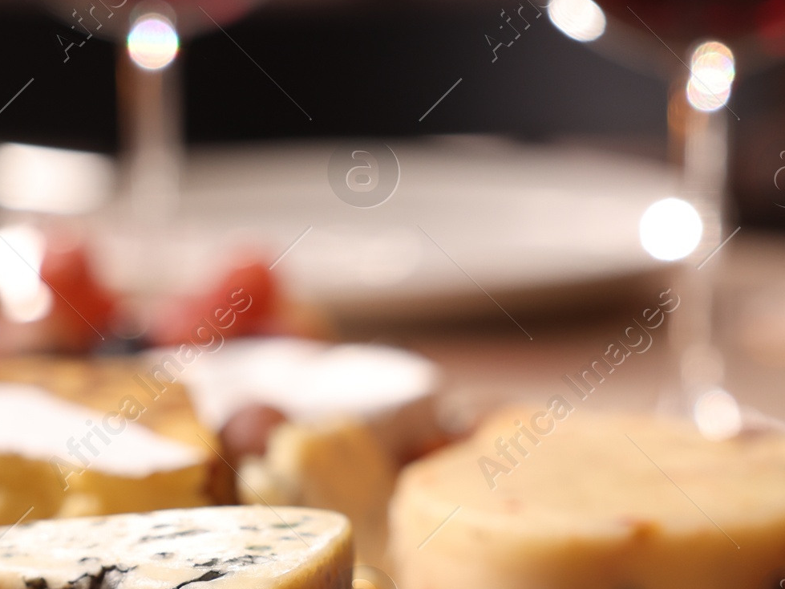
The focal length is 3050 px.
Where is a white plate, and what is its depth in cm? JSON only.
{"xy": [403, 229], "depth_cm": 92.5}
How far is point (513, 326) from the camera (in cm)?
84.8
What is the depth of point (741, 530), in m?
0.582
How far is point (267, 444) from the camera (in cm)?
65.5
